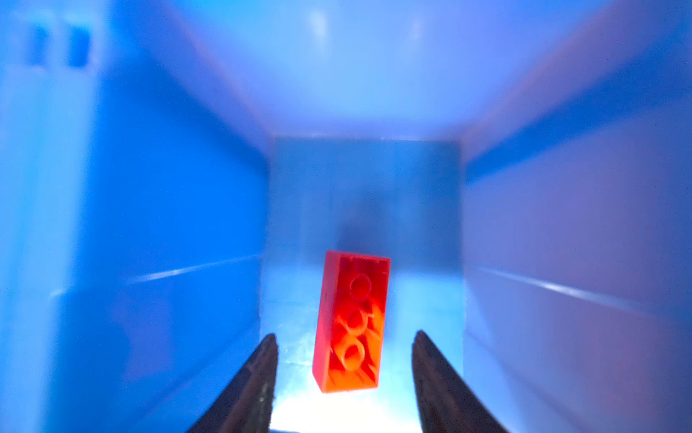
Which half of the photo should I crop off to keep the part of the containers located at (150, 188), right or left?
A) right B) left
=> A) right
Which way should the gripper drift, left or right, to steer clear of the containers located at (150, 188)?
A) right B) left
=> A) right
